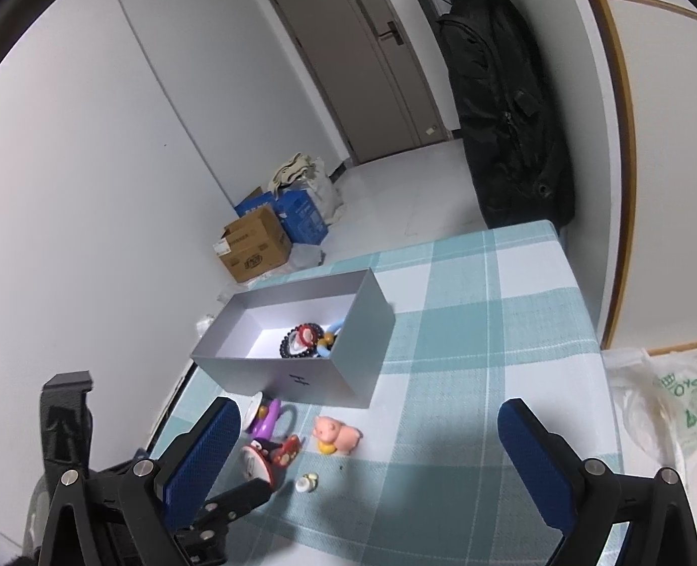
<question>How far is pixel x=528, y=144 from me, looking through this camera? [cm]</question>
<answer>35.0 centimeters</answer>
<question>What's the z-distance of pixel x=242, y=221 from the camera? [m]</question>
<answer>1.287 meters</answer>
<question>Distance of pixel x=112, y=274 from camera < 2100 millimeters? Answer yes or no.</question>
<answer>Yes</answer>
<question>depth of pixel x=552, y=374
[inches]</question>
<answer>6.6 inches</answer>
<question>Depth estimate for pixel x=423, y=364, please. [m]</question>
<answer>0.231 meters</answer>
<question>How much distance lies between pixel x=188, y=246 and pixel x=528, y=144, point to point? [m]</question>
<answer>1.241 meters</answer>
